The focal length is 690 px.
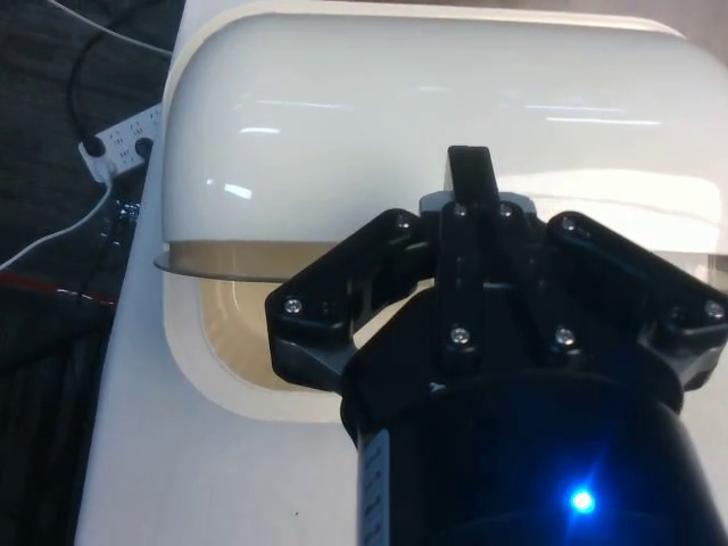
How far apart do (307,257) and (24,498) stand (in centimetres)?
122.5

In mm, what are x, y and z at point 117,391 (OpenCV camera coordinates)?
(-210, 90, 589)

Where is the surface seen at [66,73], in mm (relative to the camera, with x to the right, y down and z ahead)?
(-575, -407, 1340)

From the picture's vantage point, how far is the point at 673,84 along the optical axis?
32.8 cm

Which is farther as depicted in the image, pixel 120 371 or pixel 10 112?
pixel 10 112

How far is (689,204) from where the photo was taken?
32.0 centimetres

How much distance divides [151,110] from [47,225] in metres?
0.309

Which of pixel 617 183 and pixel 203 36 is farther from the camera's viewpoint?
pixel 203 36

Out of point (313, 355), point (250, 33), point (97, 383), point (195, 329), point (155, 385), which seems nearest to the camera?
point (313, 355)

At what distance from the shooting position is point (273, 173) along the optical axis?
12.21 inches

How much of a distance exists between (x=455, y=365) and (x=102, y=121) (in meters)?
1.357

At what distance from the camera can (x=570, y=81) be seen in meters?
0.323

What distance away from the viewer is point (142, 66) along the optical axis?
133.9 cm

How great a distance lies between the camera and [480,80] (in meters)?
0.321

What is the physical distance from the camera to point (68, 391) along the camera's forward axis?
4.195ft

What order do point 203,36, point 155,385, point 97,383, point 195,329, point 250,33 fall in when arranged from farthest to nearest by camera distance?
point 97,383, point 155,385, point 203,36, point 195,329, point 250,33

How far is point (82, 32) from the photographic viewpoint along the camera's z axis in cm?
133.3

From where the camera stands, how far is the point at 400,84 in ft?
1.056

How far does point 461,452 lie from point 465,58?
0.811 feet

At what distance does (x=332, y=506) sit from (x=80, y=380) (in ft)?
2.758

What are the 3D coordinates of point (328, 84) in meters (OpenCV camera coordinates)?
(-0.017, -0.093, 0.320)

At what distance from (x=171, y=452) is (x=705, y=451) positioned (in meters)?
0.455

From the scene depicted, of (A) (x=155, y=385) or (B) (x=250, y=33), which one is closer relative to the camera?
(B) (x=250, y=33)
